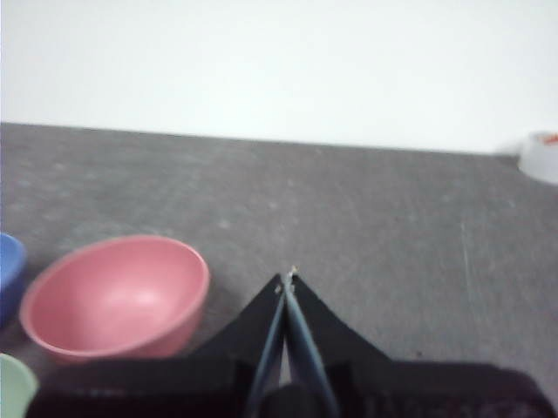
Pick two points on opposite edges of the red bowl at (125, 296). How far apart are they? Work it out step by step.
Physical size ≈ 14.9 cm
Edge pixels: (22, 304), (207, 292)
Apparent size = sqrt((207 - 22)^2 + (304 - 292)^2) = 185 px
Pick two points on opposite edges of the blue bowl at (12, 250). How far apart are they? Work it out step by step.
Physical size ≈ 8.0 cm
Edge pixels: (13, 237), (13, 314)
Apparent size = 314 - 237 = 77 px
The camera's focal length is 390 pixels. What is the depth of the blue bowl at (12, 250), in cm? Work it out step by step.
Depth = focal length * physical size / apparent size = 390 * 8.0 / 77 = 40.5 cm
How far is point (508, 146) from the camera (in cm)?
80.0
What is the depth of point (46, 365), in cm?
35.9
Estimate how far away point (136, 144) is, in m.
0.806
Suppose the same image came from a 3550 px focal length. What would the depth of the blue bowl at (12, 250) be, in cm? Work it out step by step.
Depth = focal length * physical size / apparent size = 3550 * 8.0 / 77 = 368.8 cm
